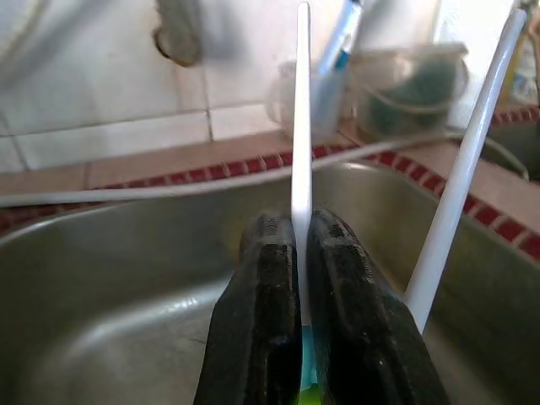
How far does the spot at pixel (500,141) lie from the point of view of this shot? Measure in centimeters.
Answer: Seen from the camera, the spot at pixel (500,141) lies at a depth of 46.3 cm.
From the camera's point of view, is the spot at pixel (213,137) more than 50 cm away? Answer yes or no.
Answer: no
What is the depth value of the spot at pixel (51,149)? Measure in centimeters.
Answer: The spot at pixel (51,149) has a depth from the camera of 34.0 cm.
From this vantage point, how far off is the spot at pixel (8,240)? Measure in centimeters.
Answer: Relative to the camera, the spot at pixel (8,240) sits at a depth of 26.7 cm.
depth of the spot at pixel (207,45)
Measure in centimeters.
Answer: In this image, the depth of the spot at pixel (207,45) is roughly 34.6 cm.
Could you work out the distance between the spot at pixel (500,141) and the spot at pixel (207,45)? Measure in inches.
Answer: A straight line from the spot at pixel (500,141) to the spot at pixel (207,45) would be 15.9 in long.
